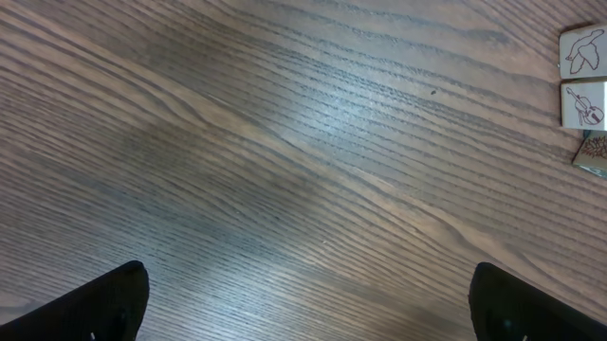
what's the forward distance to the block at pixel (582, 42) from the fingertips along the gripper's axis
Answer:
5.2 inches
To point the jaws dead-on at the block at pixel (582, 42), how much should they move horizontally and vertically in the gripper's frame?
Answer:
6.7 inches right; 2.4 inches up
